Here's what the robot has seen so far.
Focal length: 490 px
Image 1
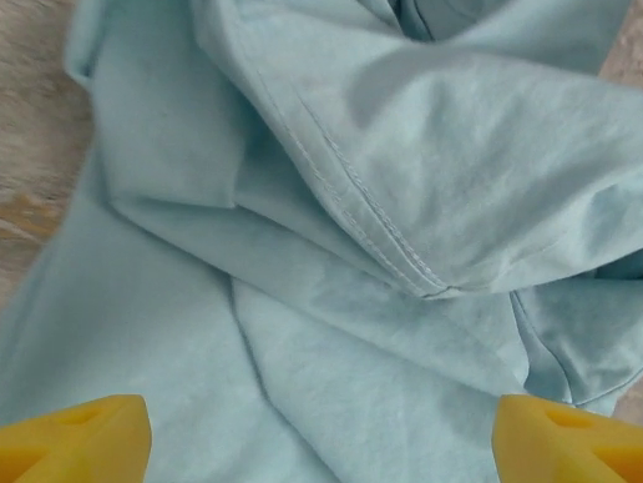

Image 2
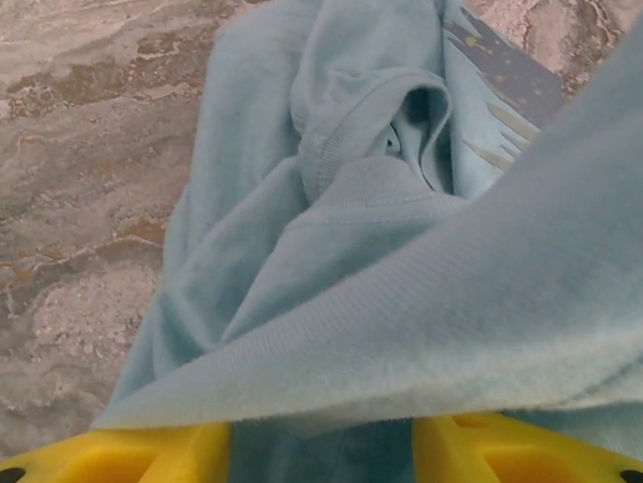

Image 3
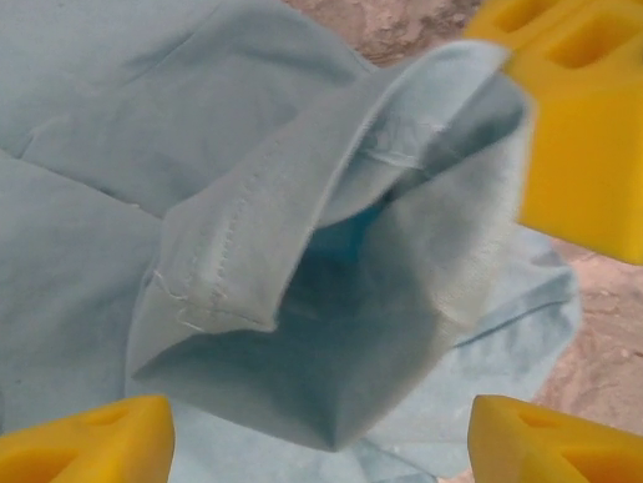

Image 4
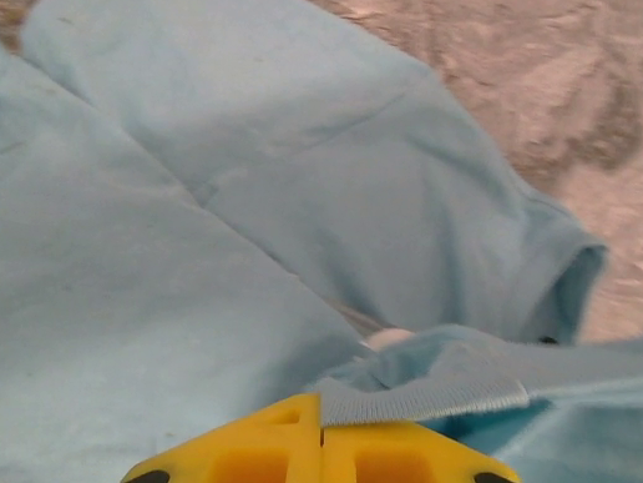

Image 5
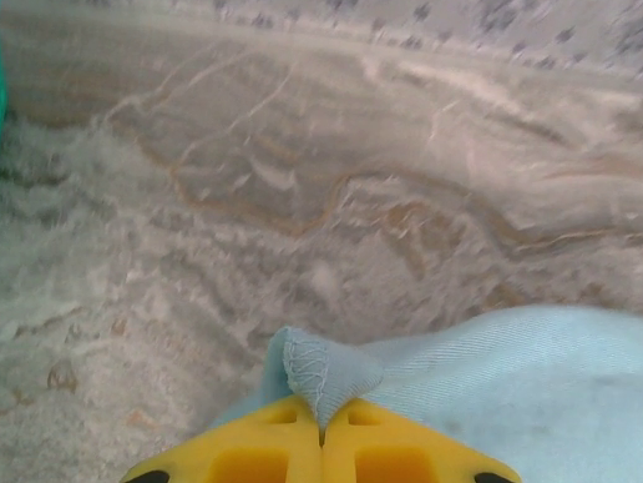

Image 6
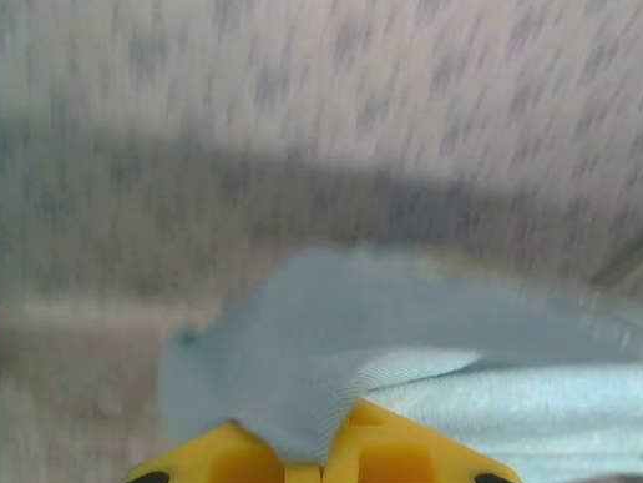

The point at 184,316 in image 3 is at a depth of 10.7 centimeters.
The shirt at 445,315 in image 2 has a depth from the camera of 6.6 centimeters.
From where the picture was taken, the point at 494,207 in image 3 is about 7.8 centimeters away.
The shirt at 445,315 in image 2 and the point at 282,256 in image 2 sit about 11.4 centimeters from each other.
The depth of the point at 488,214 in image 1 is 13.2 centimeters.
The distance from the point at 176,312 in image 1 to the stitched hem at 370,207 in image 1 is 7.4 centimeters.
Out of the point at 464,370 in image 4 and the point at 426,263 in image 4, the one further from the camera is the point at 426,263 in image 4.
